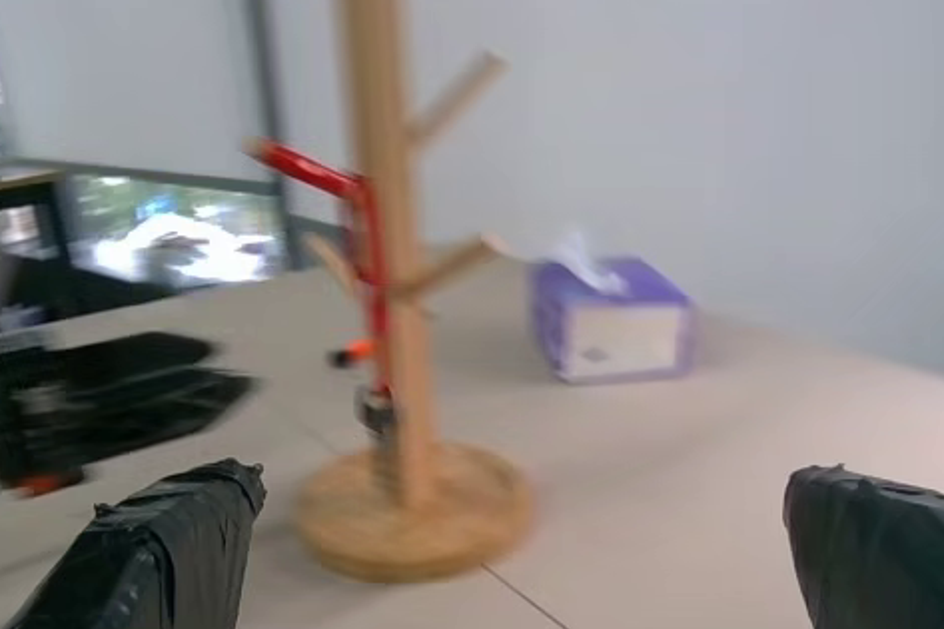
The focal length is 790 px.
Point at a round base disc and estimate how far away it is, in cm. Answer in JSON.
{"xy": [358, 534], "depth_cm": 40.3}
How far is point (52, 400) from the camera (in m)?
0.296
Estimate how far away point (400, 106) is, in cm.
33.5
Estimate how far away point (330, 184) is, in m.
0.329
